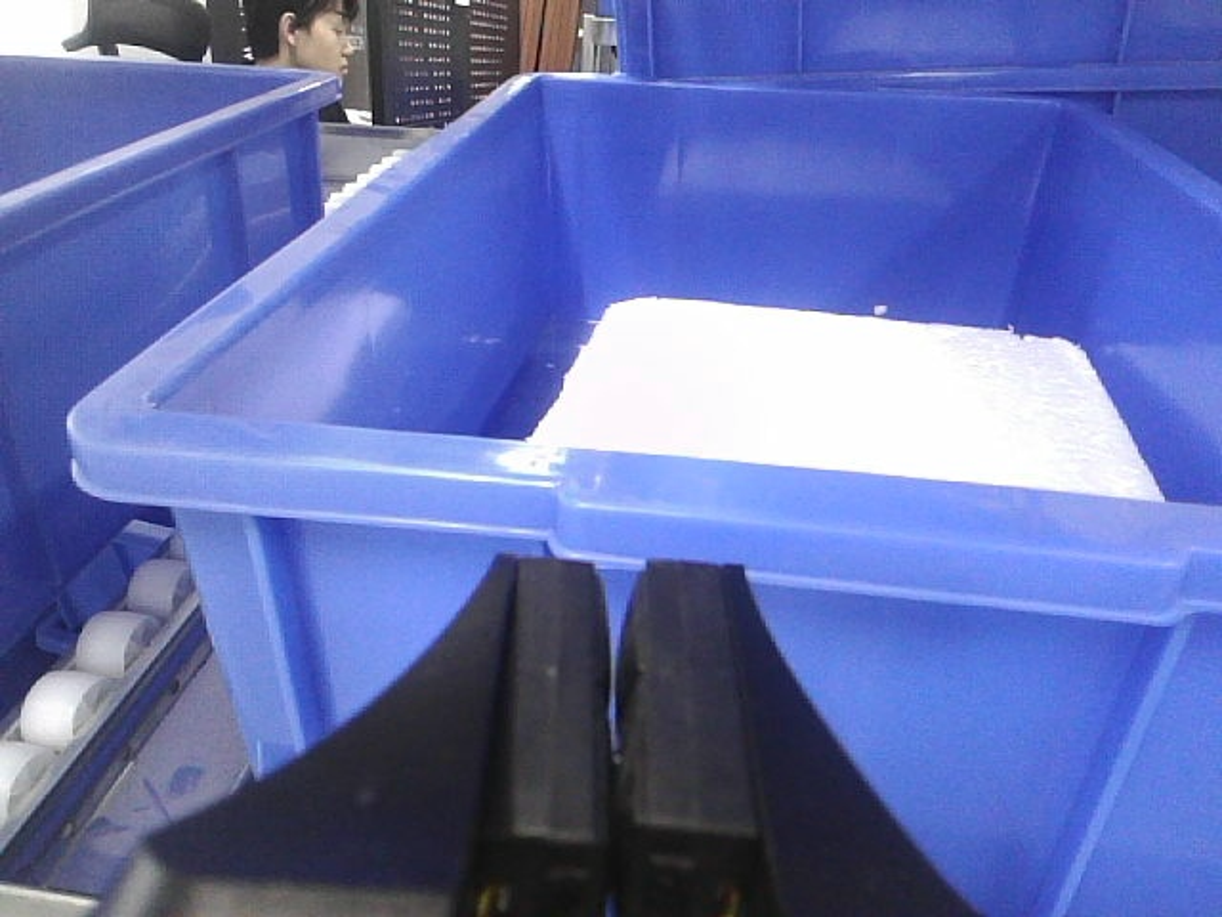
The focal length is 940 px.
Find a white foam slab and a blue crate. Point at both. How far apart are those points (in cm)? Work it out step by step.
White foam slab: pixel (676, 377), depth ≈ 44.3 cm
Blue crate: pixel (1007, 648), depth ≈ 20.9 cm
Offset in the image plane ≈ 8.6 cm
Depth offset = 44.3 - 20.9 = 23.4 cm
Total distance = √(offset in the image plane² + depth offset²) = √(8.6² + 23.4²) = 24.9 cm
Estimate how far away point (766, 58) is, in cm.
60.7
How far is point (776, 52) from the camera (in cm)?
60.4
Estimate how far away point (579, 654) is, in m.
0.10
